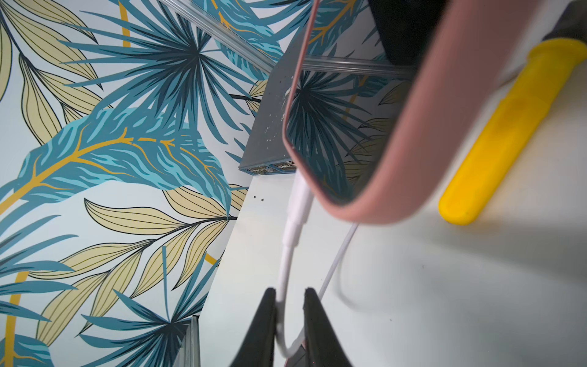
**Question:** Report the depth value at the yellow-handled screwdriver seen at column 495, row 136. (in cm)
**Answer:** Approximately 10.8 cm

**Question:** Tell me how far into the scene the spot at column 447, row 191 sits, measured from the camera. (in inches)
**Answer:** Approximately 4.7 in

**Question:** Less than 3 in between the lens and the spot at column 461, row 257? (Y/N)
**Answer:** N

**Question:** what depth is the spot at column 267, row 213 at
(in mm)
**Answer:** Approximately 385 mm

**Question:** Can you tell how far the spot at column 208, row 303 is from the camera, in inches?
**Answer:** Approximately 19.2 in

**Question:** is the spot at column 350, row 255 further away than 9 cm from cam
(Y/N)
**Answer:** Y

